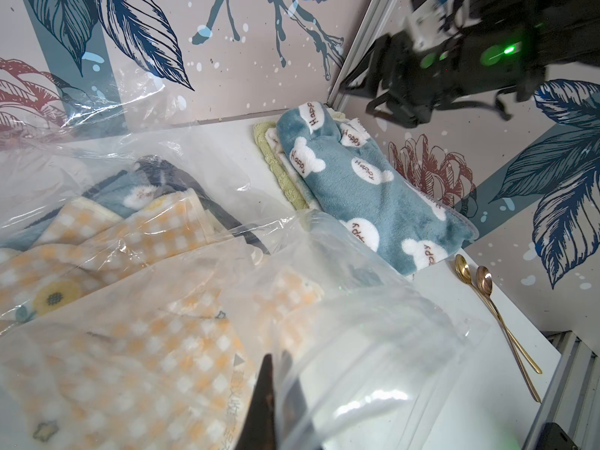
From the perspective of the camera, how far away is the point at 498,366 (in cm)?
45.1

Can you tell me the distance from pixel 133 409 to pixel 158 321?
70 mm

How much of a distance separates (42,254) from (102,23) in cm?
32.9

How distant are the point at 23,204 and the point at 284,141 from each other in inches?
15.32

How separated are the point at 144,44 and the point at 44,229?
0.318m

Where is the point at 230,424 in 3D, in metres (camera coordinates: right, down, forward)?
(-0.064, 0.170, 0.227)

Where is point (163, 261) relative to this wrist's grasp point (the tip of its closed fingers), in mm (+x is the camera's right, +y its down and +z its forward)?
(-141, -11, 168)

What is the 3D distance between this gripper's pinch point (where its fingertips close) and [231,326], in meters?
0.192

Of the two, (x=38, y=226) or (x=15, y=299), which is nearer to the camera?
(x=15, y=299)

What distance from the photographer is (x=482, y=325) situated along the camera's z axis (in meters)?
0.484

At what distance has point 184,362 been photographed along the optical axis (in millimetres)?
237

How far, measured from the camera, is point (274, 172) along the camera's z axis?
487 mm

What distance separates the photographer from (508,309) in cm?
53.4

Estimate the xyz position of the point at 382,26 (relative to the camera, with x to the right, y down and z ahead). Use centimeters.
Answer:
(19.4, -44.6, 61.9)

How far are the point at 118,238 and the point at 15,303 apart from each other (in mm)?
98

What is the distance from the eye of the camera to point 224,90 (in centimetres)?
53.5

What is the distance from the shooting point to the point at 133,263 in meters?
0.258

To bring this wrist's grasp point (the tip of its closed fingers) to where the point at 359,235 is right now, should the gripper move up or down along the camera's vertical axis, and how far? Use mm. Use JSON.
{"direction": "up", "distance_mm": 35}

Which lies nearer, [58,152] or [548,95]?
[58,152]

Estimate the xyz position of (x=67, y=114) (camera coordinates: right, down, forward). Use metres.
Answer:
(-0.387, -0.172, 0.377)

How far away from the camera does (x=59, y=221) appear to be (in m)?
0.258

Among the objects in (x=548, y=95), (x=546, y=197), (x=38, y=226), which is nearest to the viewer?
(x=38, y=226)

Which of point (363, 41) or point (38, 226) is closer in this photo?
point (38, 226)

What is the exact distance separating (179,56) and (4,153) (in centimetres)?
30.7

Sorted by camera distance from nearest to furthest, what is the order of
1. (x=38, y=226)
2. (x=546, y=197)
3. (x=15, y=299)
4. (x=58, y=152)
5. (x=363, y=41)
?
(x=15, y=299), (x=38, y=226), (x=58, y=152), (x=546, y=197), (x=363, y=41)

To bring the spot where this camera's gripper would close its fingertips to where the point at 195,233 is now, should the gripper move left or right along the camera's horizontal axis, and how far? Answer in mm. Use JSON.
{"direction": "left", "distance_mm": 116}

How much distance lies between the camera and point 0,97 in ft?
1.040
